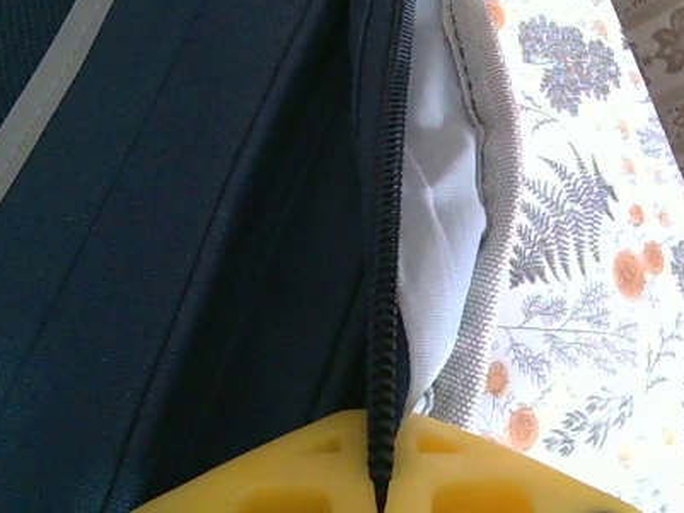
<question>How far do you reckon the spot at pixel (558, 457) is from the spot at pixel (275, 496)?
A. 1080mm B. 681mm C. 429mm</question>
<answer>C.</answer>
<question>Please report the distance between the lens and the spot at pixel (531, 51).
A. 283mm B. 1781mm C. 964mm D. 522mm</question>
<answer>D.</answer>
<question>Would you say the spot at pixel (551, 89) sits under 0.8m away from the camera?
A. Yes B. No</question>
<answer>A.</answer>
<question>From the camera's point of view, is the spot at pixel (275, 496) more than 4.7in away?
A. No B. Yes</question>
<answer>A.</answer>
